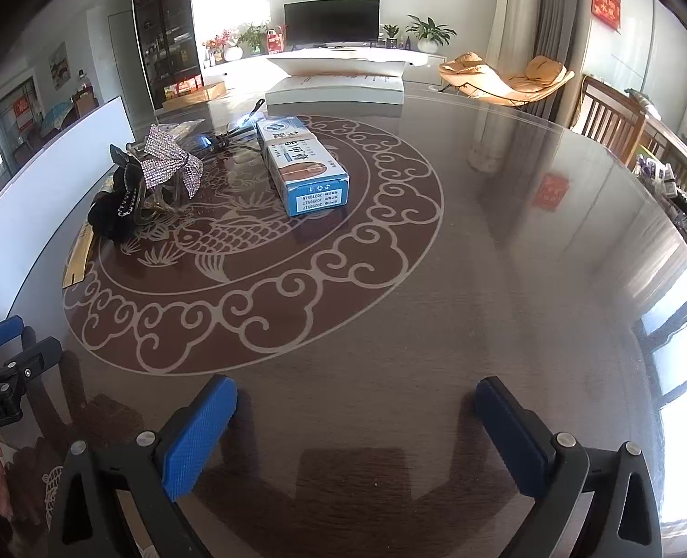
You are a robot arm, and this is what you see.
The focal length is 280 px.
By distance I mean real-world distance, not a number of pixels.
How much is the distance from the spot at pixel column 334, row 527 to the spot at pixel column 510, row 182?
About 306 mm.

How far into the scene is the spot at pixel column 382, row 399, counting from the camera?
About 121 mm from the camera.

At what distance from the camera does the spot at pixel column 510, row 182 appear?
Around 239 mm.

